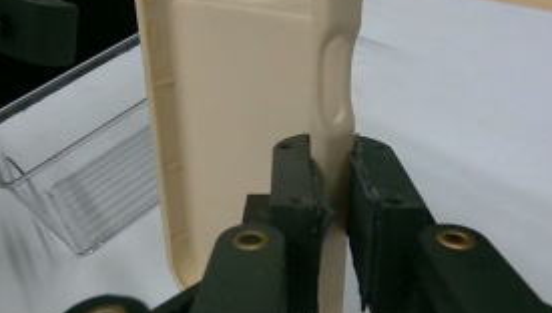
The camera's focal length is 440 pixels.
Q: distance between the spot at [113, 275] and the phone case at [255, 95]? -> 18.4 centimetres.
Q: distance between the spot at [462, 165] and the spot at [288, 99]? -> 16.8 centimetres.
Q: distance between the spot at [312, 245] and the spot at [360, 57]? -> 31.3 centimetres.
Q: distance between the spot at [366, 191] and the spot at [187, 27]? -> 10.5 centimetres.
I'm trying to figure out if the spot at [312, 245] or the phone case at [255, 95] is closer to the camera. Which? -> The spot at [312, 245].
